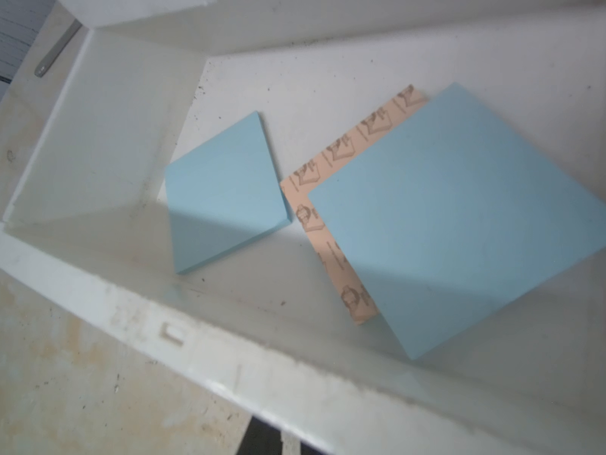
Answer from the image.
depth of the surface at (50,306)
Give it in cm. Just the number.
20.1

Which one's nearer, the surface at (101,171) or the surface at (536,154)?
surface at (536,154)

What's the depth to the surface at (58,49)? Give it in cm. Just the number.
32.5

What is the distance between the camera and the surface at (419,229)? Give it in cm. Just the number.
9.7

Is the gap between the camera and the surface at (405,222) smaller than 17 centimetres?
Yes.

